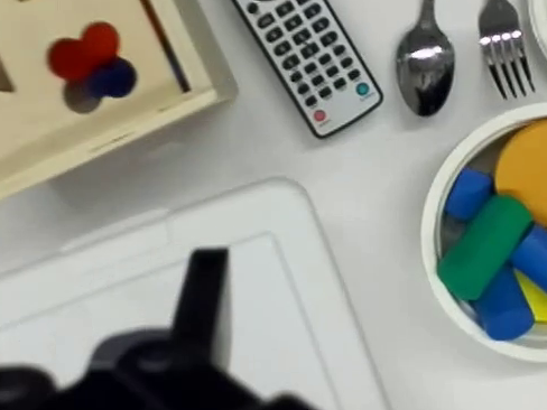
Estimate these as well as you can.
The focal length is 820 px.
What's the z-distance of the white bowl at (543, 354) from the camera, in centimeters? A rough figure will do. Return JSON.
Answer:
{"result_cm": 51}
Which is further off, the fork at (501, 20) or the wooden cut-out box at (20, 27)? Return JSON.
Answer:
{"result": "fork"}
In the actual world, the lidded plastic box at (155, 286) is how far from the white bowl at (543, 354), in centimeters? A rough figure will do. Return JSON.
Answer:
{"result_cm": 26}
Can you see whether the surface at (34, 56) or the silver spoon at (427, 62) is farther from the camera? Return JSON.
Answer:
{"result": "silver spoon at (427, 62)"}
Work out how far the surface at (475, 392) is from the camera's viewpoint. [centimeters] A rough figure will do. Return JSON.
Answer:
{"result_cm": 56}
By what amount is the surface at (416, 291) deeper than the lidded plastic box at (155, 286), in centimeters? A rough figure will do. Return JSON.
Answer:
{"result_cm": 14}
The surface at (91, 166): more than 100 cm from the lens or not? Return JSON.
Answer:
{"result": false}
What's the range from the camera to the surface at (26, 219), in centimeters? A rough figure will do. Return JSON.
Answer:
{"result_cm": 55}
